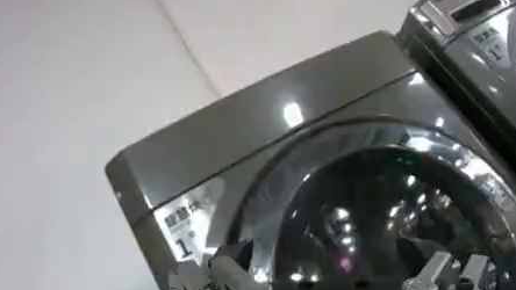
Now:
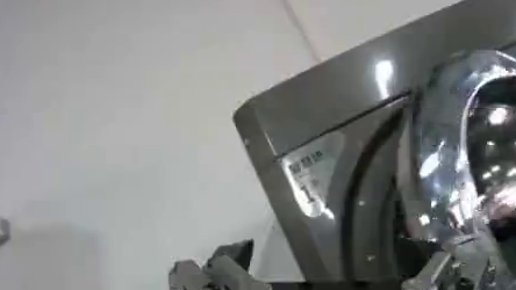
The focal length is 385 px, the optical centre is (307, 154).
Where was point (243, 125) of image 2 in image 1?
[115, 178]
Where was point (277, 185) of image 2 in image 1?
[151, 239]
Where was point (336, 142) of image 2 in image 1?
[215, 188]
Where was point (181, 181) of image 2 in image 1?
[69, 237]
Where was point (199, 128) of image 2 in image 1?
[91, 177]
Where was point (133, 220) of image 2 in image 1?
[6, 289]
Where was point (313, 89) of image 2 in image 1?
[190, 137]
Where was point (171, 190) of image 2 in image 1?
[56, 249]
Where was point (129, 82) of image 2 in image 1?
[6, 131]
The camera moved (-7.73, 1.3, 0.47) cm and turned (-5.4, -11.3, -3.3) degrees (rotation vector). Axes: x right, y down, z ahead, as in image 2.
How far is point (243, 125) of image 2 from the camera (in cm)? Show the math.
Match in image 1: (115, 178)
Lens distortion: small
Without the rotation = (115, 178) rotated by (5.4, 11.3, 3.3) degrees = (202, 133)
Parallax in x = 202 - 243 = -41 px
Pixels from centre = 202 - 307 = -105 px
Depth = (focal length · move right - pixels from centre · move ahead) / parallax = (385 · (-7.73) - (-105) · 0.47) / (-41) = (-2976.05 - (-49.35)) / (-41) = -2926.7 / (-41) = 71.4 cm
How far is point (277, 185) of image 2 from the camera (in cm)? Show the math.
Match in image 1: (151, 239)
Lens distortion: small
Without the rotation = (151, 239) rotated by (5.4, 11.3, 3.3) degrees = (232, 191)
Parallax in x = 232 - 277 = -45 px
Pixels from centre = 232 - 307 = -75 px
Depth = (focal length · move right - pixels from centre · move ahead) / parallax = (385 · (-7.73) - (-75) · 0.47) / (-45) = (-2976.05 - (-35.25)) / (-45) = -2940.8 / (-45) = 65.4 cm
